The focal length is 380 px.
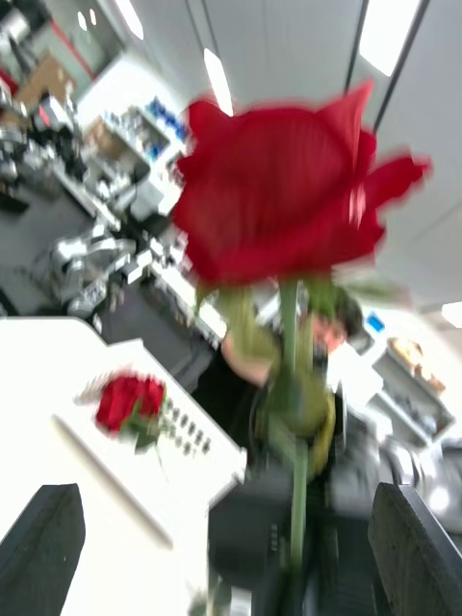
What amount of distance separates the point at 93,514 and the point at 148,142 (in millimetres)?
6649

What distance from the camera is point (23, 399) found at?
23.96 inches

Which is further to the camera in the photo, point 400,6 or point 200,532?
point 400,6

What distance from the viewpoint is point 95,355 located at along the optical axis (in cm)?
65.8

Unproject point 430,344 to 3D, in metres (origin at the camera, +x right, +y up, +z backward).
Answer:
(2.765, -0.492, -5.143)

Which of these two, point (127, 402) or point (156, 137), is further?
point (156, 137)

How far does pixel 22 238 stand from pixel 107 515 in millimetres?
3401

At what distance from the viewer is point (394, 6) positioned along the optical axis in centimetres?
215.6

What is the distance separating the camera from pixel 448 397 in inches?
196.04

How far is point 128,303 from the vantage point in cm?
447.0

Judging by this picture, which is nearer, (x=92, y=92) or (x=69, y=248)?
(x=69, y=248)

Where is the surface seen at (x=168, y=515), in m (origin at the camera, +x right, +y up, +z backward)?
(-0.097, -0.336, -0.606)

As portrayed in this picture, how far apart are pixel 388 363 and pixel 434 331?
768 millimetres

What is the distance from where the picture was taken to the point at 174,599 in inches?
21.02

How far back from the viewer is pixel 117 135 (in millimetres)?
6321

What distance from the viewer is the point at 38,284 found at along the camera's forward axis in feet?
7.904

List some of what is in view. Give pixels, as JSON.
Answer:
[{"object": "rose", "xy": [283, 193]}]

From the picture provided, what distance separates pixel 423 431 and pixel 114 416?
5316mm
